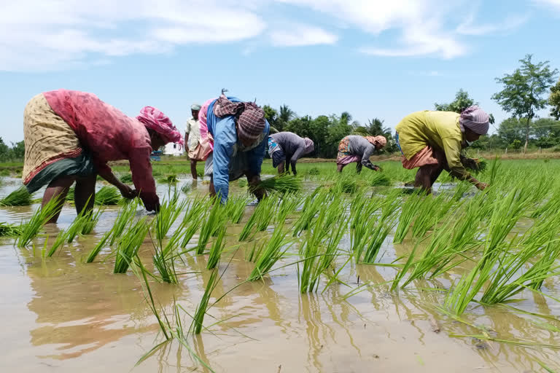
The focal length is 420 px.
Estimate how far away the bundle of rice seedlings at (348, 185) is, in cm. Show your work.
Endpoints: (336, 185), (358, 185)
Physical size ≈ 25.6 cm
Size in pixels = 358 − 336 = 22 px
Depth = focal length × physical size / size in pixels = 420 × 25.6 / 22 = 488.7 cm
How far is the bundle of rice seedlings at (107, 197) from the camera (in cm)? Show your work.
Endpoints: (95, 195), (121, 195)
Physical size ≈ 27.5 cm
Size in pixels = 121 − 95 = 26 px
Depth = focal length × physical size / size in pixels = 420 × 27.5 / 26 = 444.2 cm
